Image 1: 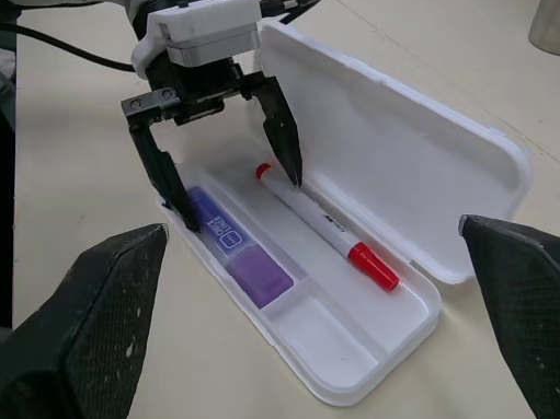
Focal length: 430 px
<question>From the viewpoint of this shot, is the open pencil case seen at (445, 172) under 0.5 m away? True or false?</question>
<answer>True</answer>
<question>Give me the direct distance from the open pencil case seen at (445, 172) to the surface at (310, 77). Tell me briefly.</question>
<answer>Roughly 0.105 m.</answer>
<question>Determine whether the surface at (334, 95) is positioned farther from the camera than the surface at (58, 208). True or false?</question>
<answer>False</answer>
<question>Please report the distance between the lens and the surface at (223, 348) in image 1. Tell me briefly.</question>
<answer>Around 0.239 m.</answer>
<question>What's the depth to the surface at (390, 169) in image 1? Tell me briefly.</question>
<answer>Approximately 0.256 m.</answer>
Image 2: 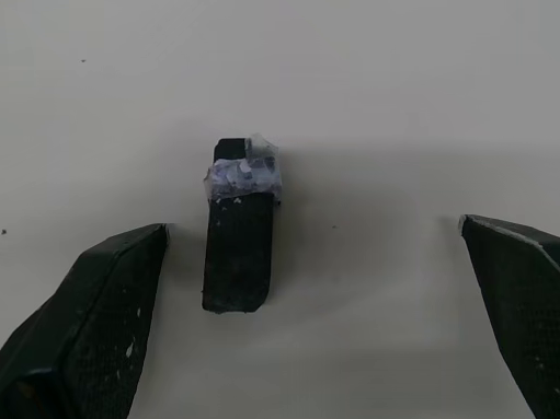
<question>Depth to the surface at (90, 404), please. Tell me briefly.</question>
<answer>About 0.064 m.</answer>
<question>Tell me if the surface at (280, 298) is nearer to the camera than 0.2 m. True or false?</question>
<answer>True</answer>
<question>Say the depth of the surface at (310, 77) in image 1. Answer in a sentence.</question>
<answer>The depth is 0.273 m.</answer>
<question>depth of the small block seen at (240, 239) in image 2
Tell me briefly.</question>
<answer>About 0.090 m.</answer>
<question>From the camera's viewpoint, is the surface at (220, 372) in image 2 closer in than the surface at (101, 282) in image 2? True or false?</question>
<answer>False</answer>
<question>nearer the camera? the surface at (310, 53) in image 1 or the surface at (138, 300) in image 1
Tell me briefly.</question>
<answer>the surface at (138, 300) in image 1</answer>
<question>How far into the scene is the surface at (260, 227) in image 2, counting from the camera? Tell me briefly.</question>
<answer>Estimated at 0.091 m.</answer>
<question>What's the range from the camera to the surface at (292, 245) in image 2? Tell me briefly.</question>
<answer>Around 0.105 m.</answer>
